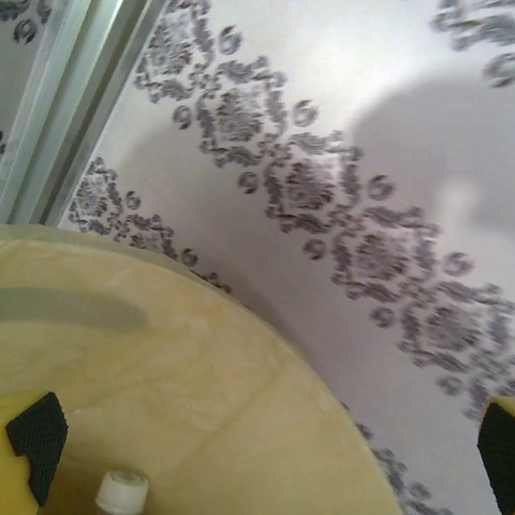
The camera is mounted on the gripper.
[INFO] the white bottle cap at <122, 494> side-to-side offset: 94 millimeters left.
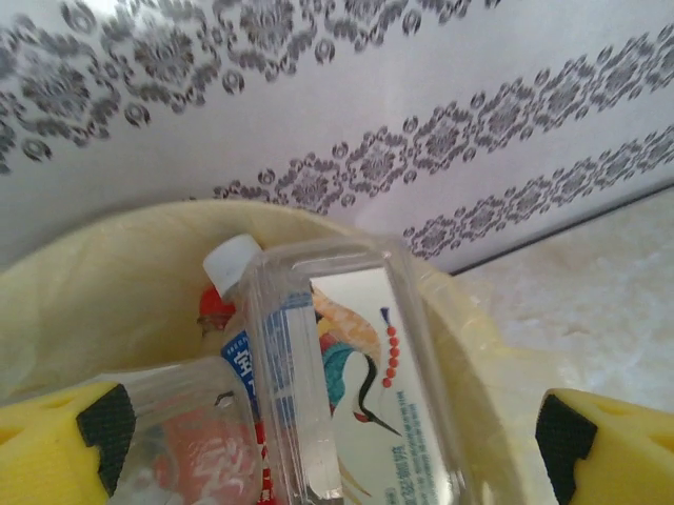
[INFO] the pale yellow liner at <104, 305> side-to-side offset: 129 millimeters left.
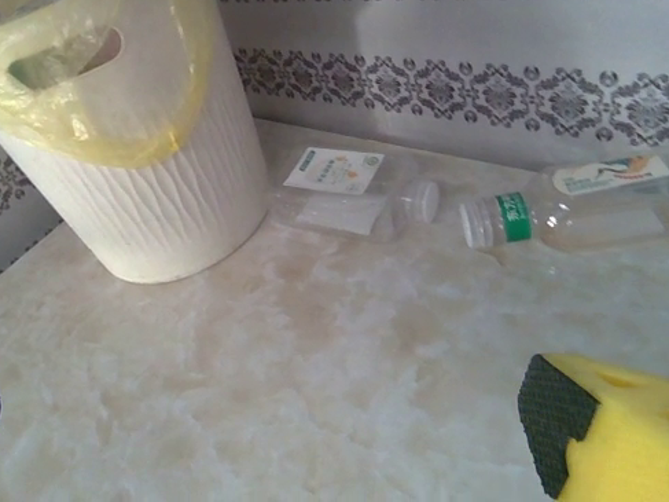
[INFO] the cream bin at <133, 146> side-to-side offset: 100 millimeters left.
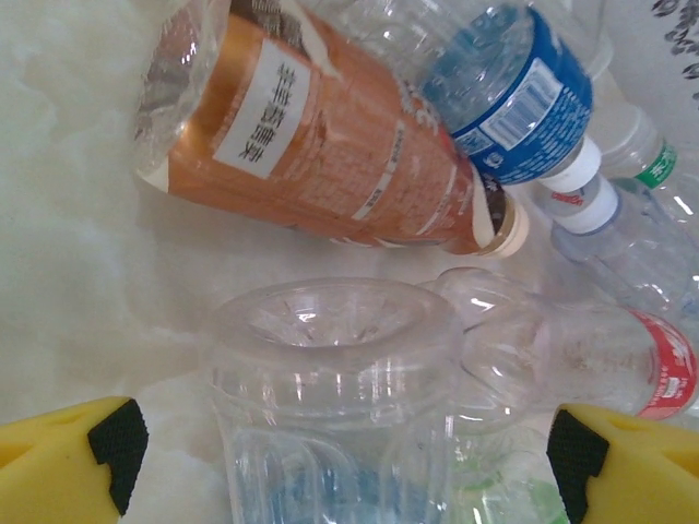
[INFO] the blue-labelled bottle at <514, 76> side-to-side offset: 61 millimeters right.
